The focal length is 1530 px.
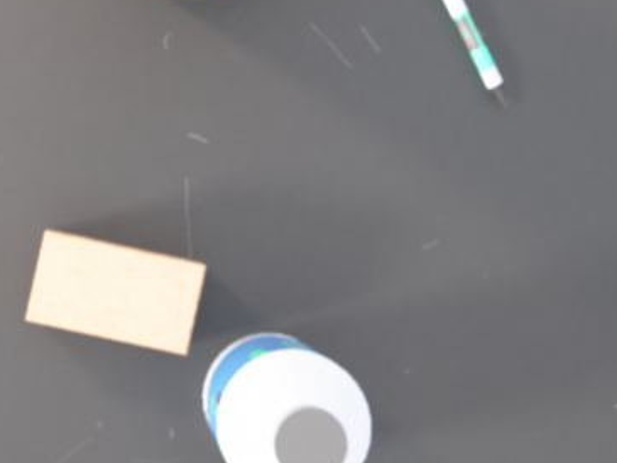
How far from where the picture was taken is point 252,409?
0.643m

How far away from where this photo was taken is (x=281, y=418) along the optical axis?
618 mm

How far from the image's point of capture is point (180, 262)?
27.99 inches

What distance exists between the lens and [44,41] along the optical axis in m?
0.755

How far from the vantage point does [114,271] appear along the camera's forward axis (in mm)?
707

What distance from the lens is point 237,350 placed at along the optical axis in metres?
0.736

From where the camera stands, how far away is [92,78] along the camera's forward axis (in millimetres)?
758

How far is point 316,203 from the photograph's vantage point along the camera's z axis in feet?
2.538
